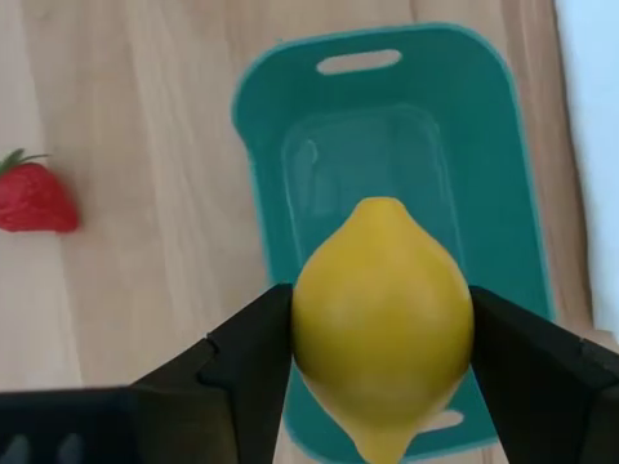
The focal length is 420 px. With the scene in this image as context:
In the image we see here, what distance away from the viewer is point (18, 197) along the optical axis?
0.606ft

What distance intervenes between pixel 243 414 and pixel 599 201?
204mm

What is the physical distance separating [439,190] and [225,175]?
105 mm

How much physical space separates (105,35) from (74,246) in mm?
104

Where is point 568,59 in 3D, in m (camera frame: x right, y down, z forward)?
(0.132, -0.088, 0.200)

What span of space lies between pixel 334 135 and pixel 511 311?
0.14 meters

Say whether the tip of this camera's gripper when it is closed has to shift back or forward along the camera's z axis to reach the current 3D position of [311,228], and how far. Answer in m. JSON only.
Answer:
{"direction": "forward", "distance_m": 0.096}

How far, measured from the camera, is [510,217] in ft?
0.53

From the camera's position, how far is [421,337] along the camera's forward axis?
0.263ft

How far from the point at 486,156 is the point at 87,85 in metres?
0.19

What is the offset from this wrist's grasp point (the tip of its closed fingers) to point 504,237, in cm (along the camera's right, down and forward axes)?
(6.1, -1.8, 5.9)

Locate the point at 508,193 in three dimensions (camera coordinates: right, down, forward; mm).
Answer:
(80, -15, 161)

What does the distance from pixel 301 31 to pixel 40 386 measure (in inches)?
8.37

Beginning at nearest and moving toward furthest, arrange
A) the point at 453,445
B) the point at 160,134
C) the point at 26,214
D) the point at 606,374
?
1. the point at 606,374
2. the point at 453,445
3. the point at 26,214
4. the point at 160,134

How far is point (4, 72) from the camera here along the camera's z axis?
21.3 centimetres

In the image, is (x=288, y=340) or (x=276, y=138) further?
(x=276, y=138)

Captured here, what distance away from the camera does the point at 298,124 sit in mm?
201

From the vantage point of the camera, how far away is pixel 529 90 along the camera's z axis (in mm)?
206

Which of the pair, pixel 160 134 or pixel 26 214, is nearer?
pixel 26 214

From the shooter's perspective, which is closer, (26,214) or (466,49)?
(466,49)

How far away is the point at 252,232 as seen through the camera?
20.7 centimetres

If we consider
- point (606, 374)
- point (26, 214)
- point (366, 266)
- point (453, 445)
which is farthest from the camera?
point (26, 214)

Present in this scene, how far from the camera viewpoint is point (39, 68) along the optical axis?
0.699 feet

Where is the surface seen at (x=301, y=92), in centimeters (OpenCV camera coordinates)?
(-0.3, -6.0, 18.0)

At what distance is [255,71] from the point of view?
0.15 meters

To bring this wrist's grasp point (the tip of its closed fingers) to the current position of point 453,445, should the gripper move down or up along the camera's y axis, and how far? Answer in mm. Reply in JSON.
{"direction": "down", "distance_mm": 60}

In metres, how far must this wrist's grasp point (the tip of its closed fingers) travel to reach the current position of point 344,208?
0.10
